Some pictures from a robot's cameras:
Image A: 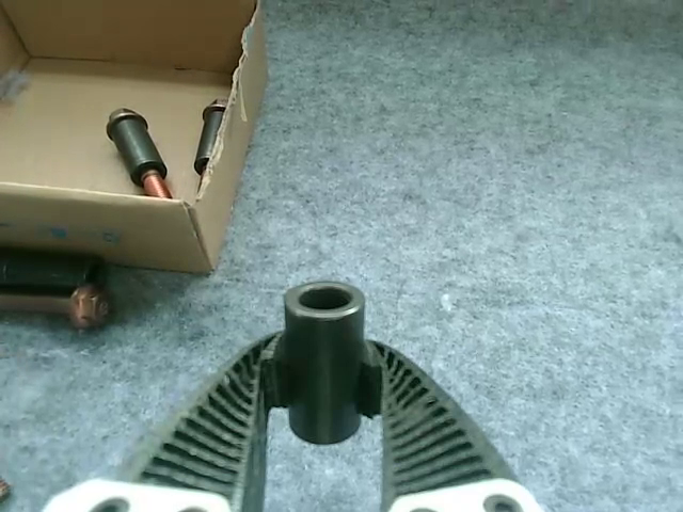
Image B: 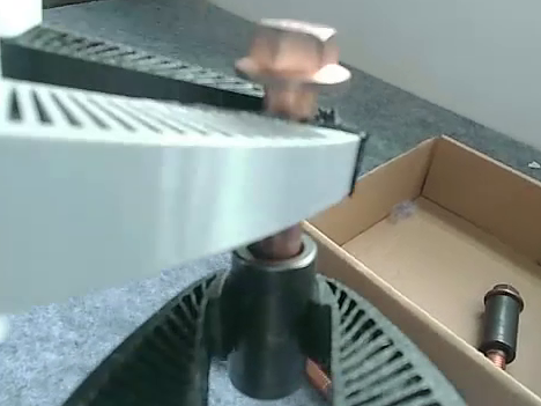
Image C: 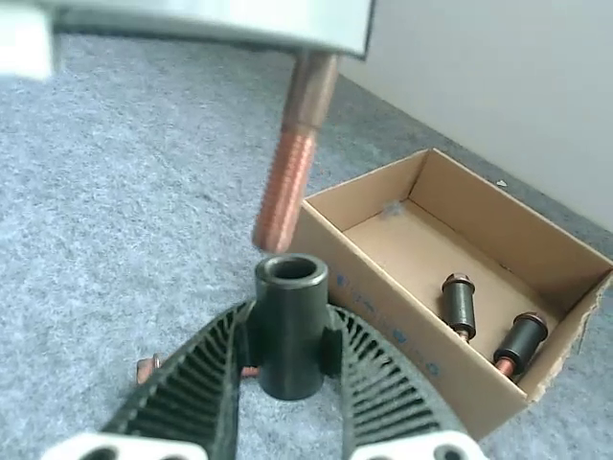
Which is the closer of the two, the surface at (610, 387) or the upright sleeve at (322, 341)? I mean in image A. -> the upright sleeve at (322, 341)
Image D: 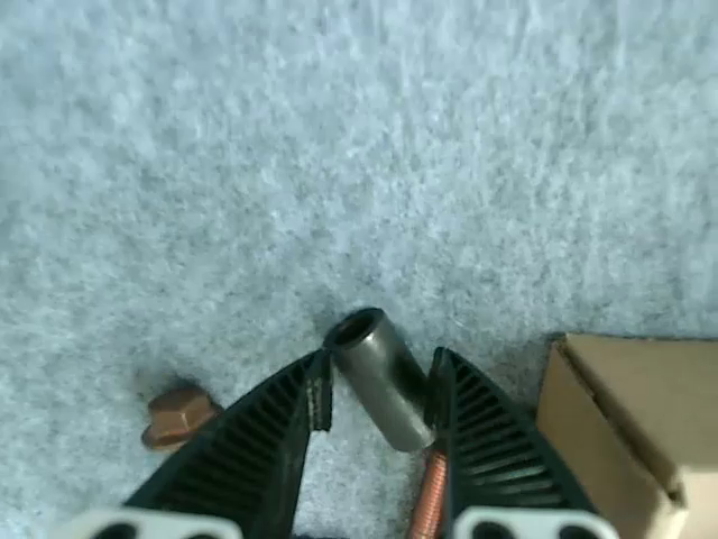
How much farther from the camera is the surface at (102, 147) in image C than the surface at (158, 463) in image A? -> 26.1 centimetres
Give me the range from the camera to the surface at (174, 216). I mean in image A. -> approximately 18.8 centimetres
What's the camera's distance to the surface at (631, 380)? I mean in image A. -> approximately 20.4 centimetres
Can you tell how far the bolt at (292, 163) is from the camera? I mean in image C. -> approximately 9.1 centimetres
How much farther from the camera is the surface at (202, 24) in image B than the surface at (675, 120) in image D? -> 56.8 centimetres
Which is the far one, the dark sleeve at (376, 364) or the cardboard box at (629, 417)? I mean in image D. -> the dark sleeve
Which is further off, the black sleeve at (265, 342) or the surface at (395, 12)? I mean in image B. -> the surface at (395, 12)
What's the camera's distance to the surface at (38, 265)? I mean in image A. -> approximately 20.8 centimetres
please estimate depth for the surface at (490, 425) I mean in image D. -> approximately 9.5 centimetres
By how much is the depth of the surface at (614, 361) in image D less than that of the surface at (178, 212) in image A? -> 6.6 centimetres
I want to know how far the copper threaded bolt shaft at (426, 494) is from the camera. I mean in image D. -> approximately 14.3 centimetres
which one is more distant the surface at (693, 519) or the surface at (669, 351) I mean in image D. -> the surface at (669, 351)
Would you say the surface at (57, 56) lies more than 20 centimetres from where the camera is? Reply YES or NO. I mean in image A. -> YES
